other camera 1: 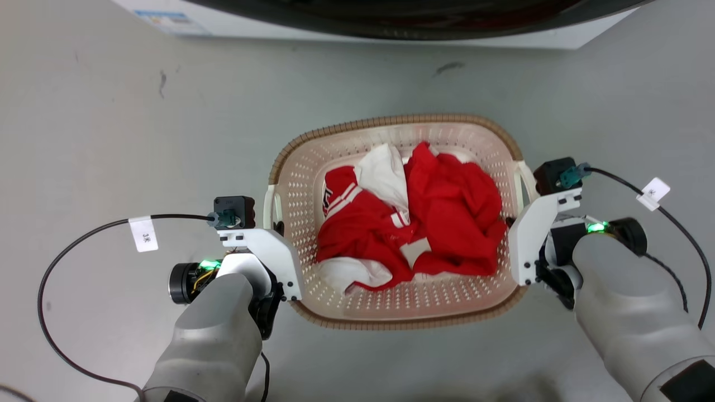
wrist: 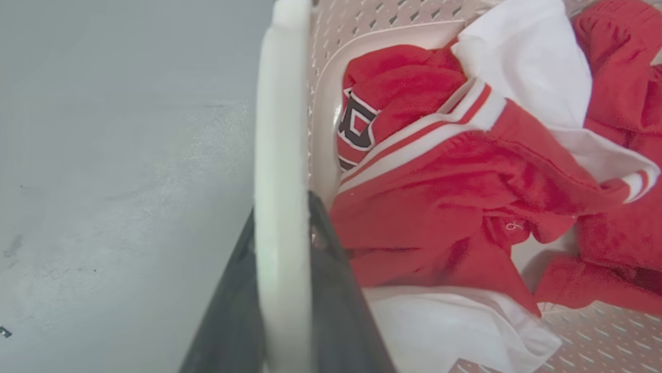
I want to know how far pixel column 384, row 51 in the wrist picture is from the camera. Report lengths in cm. 23.2 cm.
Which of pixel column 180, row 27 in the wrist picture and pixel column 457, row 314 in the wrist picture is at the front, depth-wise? Pixel column 457, row 314 in the wrist picture.
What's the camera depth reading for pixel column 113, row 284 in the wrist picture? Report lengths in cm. 25.9 cm.
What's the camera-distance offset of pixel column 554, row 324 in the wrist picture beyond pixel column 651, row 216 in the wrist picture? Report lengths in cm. 3.9 cm.
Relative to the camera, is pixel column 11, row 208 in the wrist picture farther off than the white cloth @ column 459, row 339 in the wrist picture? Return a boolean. True
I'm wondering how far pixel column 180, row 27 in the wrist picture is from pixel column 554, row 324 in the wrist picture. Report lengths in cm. 32.9 cm.
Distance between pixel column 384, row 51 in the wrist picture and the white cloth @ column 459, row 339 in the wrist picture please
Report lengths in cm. 16.8 cm.
